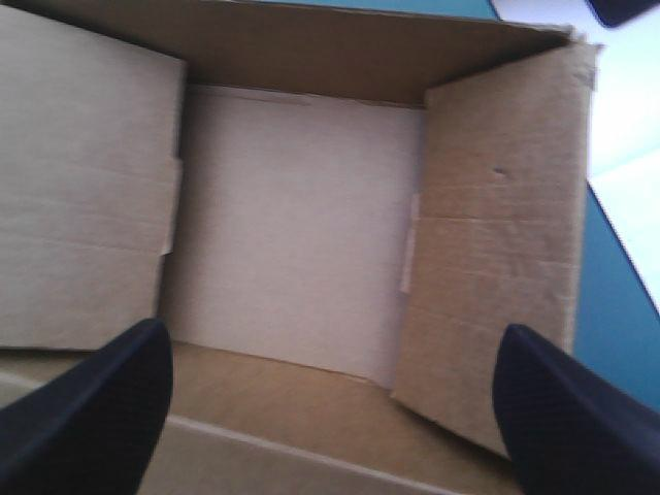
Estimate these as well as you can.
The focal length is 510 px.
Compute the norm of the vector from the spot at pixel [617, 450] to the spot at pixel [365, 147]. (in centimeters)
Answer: 27.6 centimetres
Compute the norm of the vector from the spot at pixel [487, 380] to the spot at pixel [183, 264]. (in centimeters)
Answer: 21.6 centimetres
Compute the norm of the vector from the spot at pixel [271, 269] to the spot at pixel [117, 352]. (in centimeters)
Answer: 24.5 centimetres
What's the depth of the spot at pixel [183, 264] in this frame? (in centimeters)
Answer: 35.3 centimetres
